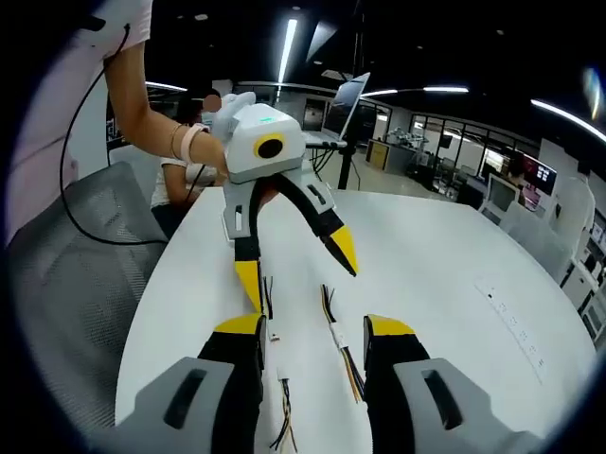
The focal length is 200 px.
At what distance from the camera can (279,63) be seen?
12.548ft

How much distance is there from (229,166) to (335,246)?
12.3cm

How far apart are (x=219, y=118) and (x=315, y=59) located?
5221 millimetres

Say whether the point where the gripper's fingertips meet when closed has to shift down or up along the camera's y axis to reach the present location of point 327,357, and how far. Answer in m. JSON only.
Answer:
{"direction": "down", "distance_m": 0.077}

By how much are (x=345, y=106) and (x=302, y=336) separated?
2.150 feet

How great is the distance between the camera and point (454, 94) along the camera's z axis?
10.135ft

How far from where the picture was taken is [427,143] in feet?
14.598

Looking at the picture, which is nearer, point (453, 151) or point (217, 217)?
point (217, 217)

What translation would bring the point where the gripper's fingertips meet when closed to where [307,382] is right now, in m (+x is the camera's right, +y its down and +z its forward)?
(-0.014, 0.090, 0.022)

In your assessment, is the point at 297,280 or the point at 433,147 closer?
the point at 297,280

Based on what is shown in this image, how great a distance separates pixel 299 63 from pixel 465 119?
453.1 cm

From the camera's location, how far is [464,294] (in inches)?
10.46

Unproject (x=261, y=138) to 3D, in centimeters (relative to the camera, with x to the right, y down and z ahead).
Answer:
(-3.9, -7.4, 14.6)

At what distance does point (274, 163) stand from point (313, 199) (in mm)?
54

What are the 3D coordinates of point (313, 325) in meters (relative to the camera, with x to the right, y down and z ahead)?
(0.004, 0.110, 0.211)

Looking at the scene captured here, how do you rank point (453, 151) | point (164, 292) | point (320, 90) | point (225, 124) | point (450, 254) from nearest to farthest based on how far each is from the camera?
point (225, 124) → point (164, 292) → point (450, 254) → point (453, 151) → point (320, 90)

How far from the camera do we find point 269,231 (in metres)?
0.372

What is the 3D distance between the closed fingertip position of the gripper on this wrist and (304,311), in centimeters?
11.0

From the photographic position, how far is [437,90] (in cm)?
306.3

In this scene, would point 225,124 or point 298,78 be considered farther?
point 298,78

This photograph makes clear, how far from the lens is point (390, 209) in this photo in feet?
1.798

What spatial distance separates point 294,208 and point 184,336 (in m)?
0.362

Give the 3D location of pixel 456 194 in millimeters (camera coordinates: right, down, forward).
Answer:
(3167, -768, 3429)

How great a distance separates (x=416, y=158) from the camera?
14.230 feet

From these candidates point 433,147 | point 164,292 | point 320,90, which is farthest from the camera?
point 320,90

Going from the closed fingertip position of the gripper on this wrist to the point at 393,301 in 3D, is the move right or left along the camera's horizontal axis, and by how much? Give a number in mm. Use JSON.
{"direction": "right", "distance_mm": 106}

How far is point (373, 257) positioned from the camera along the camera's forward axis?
33.7 cm
